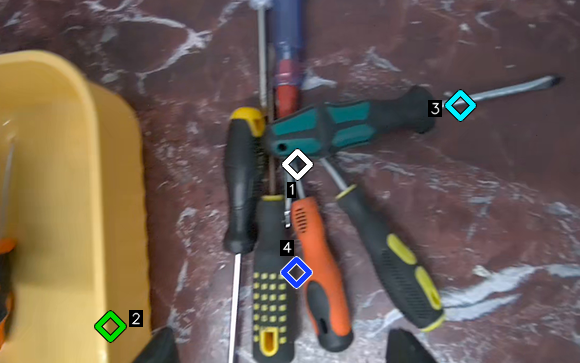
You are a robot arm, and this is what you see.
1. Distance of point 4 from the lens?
241mm.
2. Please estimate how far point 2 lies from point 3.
Around 234mm.
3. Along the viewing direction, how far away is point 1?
It's roughly 240mm from the lens.
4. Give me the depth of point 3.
Depth: 219mm.
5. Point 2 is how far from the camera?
The camera is 197mm from point 2.
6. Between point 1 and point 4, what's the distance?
That's roughly 66mm.
